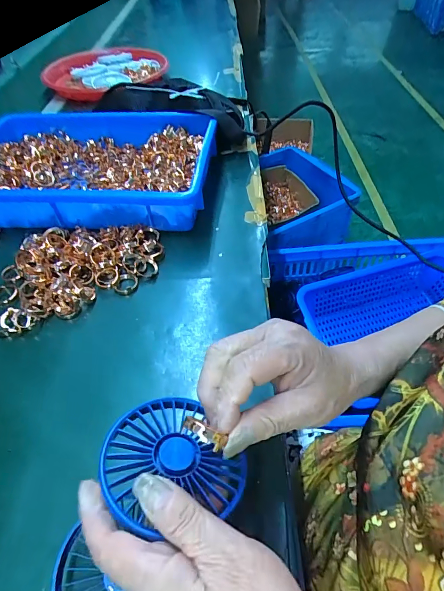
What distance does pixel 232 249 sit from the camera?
1.453ft

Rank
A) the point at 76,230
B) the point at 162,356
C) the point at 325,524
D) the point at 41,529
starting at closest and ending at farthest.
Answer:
the point at 41,529
the point at 325,524
the point at 162,356
the point at 76,230

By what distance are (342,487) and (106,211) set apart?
1.263 ft

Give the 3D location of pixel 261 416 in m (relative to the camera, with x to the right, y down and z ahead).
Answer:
(0.023, 0.071, 0.212)

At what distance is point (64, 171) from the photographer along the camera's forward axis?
54.5cm

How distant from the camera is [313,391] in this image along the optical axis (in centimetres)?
22.2

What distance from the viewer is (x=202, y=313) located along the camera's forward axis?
0.381 meters

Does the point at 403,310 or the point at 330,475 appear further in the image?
the point at 403,310

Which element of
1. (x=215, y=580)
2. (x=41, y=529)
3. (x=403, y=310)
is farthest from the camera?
(x=403, y=310)

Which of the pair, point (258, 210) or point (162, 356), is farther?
point (258, 210)

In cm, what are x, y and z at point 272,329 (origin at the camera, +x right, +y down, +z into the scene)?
(3.2, 2.2, 23.1)

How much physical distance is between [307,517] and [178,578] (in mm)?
186

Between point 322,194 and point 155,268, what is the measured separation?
98.8cm

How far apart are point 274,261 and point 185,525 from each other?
0.793 meters

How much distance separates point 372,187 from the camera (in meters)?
1.695

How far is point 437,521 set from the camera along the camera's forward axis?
17.6 centimetres

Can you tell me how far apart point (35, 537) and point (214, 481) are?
14.7cm

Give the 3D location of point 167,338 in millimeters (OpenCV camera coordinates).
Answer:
(-54, 43, 363)

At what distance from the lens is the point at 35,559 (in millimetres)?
248

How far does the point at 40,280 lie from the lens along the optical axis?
389 mm

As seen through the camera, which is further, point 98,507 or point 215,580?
point 98,507

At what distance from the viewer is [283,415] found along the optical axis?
214 millimetres

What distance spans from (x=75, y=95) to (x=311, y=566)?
32.32 inches
